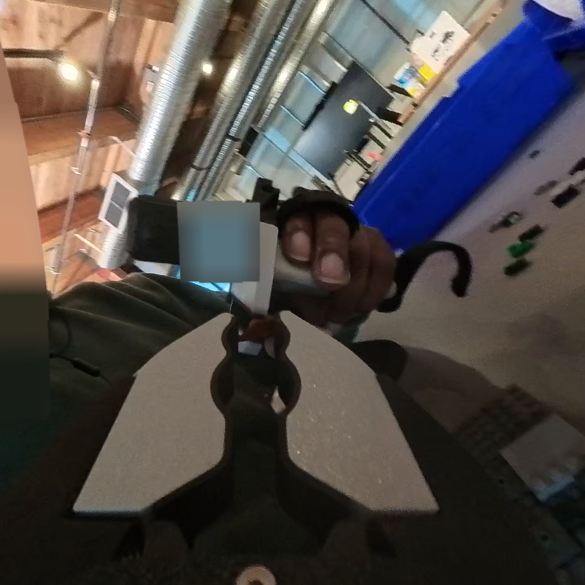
### Between point (x=360, y=155) and point (x=452, y=146), how far is it? [cm] No need to be exact.
512 cm

### Between point (x=153, y=74) and point (x=551, y=459), how far is it? [cm] No need to be exact.
484 cm

### Between point (x=471, y=436) and point (x=460, y=492), how far is it? [cm] No need to be exact.
18 cm

### How far away from the viewer does point (x=452, y=146) sit? [cm] No need to be exact.
52 cm

